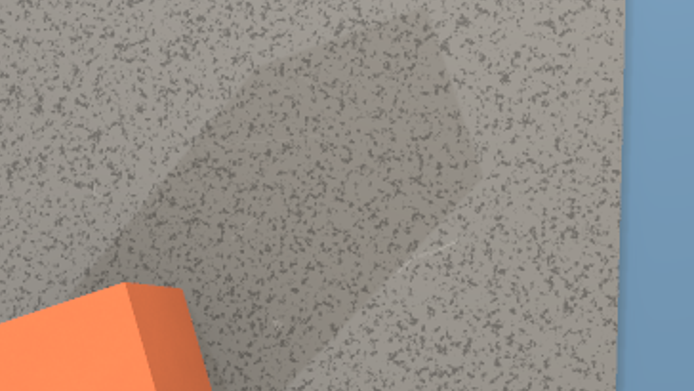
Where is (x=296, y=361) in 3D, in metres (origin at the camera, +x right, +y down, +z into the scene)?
(-0.012, 0.039, 0.255)

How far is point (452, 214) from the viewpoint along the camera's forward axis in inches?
10.00

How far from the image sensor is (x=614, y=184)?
0.818ft

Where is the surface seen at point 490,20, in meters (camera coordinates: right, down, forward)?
(0.034, -0.041, 0.258)

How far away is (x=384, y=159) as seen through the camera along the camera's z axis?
0.846 ft

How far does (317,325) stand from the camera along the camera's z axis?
0.256 m

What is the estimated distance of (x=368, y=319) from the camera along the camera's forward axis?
0.833 ft

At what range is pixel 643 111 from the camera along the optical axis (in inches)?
9.90

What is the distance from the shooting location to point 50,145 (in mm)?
271

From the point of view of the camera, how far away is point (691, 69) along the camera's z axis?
25.1cm

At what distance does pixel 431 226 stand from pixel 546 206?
2.7 cm

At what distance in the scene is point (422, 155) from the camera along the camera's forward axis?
10.11 inches

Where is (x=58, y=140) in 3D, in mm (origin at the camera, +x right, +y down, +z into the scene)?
(-73, -14, 271)
